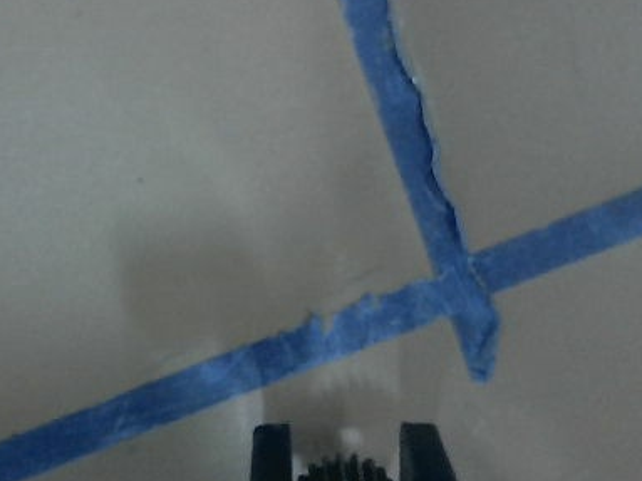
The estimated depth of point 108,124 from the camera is 14.7 cm.
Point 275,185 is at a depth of 15.5 cm.
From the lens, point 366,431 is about 17.2 cm away.
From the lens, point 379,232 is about 16.0 cm away.
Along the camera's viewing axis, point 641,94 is 15.9 cm out.
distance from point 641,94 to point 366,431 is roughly 9.1 cm
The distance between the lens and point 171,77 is 14.6 cm.
